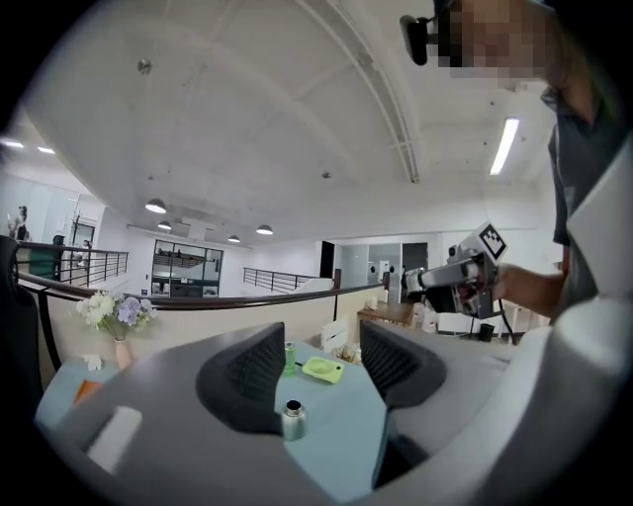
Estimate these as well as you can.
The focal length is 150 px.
distance from camera to the spot at (x=296, y=338), in meters?
Answer:
Roughly 0.94m.
What distance is the spot at (x=314, y=268) from the camera at, in meters?
Answer:
Roughly 4.84m.
Figure out whether the spot at (x=227, y=130) or the spot at (x=238, y=172) is nearer the camera.
Answer:
The spot at (x=227, y=130).
